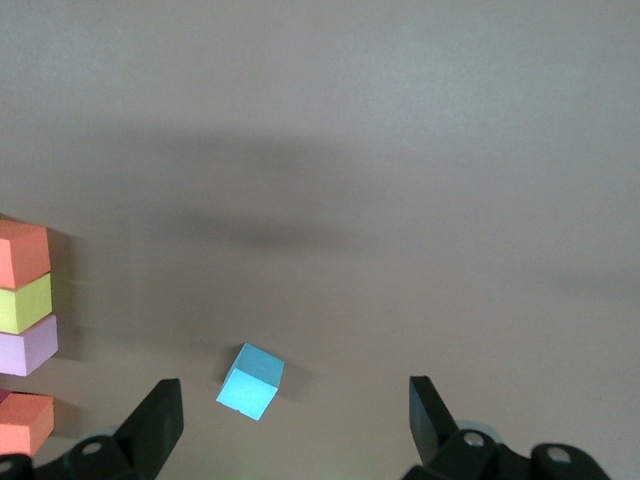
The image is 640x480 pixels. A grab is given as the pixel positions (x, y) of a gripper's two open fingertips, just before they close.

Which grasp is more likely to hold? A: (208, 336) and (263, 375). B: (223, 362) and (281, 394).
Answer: B

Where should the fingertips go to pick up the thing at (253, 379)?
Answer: [[224, 365], [279, 393]]

